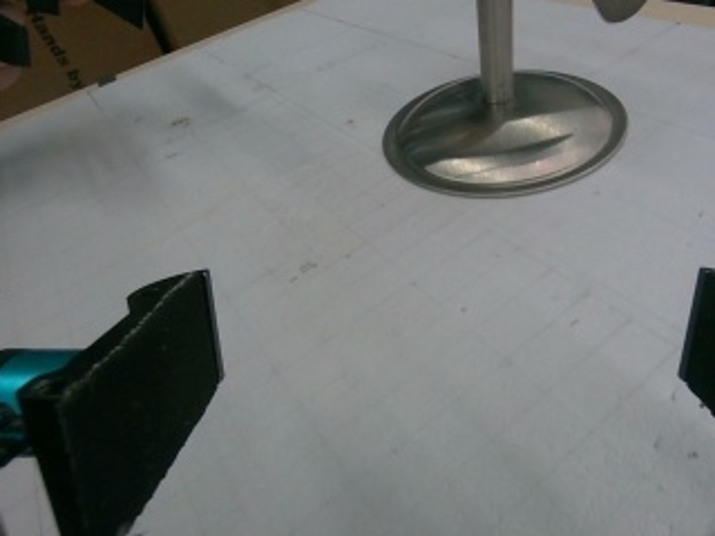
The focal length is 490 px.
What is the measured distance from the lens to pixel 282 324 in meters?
0.223

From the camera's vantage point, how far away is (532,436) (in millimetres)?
159

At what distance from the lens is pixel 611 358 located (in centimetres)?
17.1

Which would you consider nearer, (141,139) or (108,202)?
(108,202)

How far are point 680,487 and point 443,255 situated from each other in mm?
130

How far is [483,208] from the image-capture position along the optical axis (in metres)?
0.246

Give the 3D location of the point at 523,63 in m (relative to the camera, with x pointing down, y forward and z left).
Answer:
(-0.153, 0.353, -0.125)

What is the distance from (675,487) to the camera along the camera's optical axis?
13.7 cm

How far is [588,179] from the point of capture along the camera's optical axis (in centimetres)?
24.4

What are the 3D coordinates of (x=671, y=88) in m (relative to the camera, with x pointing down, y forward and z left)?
(-0.113, 0.286, -0.196)

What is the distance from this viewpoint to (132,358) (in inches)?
2.72

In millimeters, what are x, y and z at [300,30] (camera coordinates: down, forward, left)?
(-253, 520, 60)

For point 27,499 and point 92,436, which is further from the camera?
point 27,499

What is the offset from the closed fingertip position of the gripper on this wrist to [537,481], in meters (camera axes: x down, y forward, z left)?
(0.061, 0.038, -0.038)

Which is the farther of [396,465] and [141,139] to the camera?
[141,139]

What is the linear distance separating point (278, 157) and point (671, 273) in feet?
0.805

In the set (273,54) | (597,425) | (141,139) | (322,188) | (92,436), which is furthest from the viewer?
(273,54)

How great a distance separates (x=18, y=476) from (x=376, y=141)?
0.249 meters

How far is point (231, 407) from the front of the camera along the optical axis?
0.198m

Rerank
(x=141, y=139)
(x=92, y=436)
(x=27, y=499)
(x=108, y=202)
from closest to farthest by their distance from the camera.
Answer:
(x=92, y=436) → (x=27, y=499) → (x=108, y=202) → (x=141, y=139)

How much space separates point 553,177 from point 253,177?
7.32 inches

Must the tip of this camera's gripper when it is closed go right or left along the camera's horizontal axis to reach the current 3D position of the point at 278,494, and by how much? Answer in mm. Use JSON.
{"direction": "left", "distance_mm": 45}

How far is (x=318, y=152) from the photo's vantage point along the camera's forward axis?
325 mm

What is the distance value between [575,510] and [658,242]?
0.125 meters

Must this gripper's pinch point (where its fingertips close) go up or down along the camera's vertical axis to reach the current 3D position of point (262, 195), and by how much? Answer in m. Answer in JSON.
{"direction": "up", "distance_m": 0.051}

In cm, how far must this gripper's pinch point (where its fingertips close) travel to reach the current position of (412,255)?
12.5

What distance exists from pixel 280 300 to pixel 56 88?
73.11 inches
